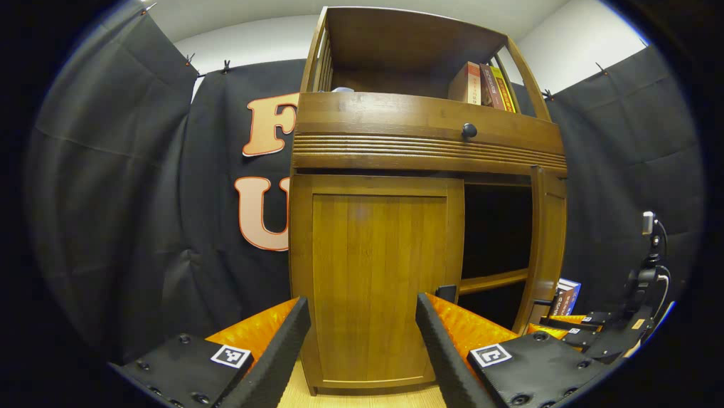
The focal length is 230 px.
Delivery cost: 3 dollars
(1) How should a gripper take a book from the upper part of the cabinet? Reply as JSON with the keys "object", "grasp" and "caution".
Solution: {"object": "book", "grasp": "close the fingers on both sides of the spine and pull it straight out", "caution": "avoid knocking over the neighbouring books"}
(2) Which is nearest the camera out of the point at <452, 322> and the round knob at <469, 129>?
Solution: the point at <452, 322>
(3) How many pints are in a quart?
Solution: 2 pints
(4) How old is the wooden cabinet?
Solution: Can't tell from the photo.
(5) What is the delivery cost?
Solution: 3 dollars
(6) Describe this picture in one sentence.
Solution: A robot's gripper faces a brown wooden cabinet with a few books on its upper shelf, set against dark cloth hangings with large pale letters on the left.
